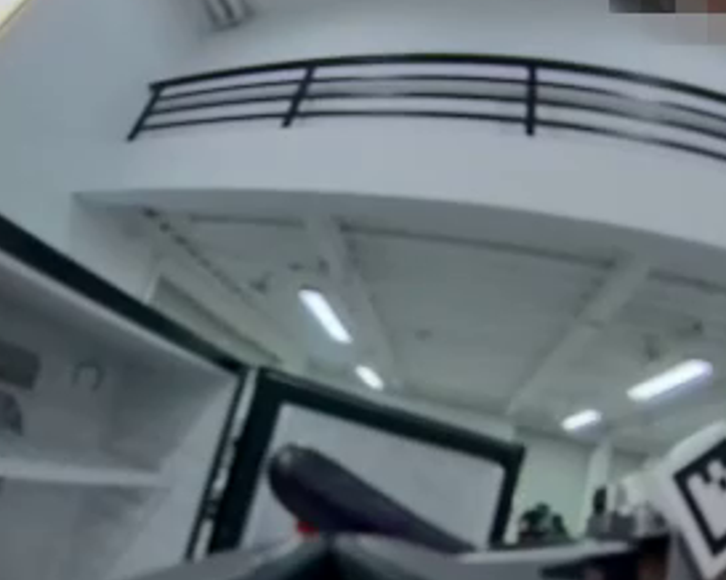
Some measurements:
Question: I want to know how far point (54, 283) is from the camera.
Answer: 0.25 m

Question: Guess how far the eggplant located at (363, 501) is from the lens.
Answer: 0.22 m

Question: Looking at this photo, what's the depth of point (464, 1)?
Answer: 3.13 m

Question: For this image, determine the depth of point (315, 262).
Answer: 3.49 m

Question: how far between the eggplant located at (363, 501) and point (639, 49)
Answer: 3.65 m

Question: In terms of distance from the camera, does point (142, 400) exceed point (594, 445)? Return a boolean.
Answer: false

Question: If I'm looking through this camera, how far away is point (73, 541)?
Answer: 0.42 m

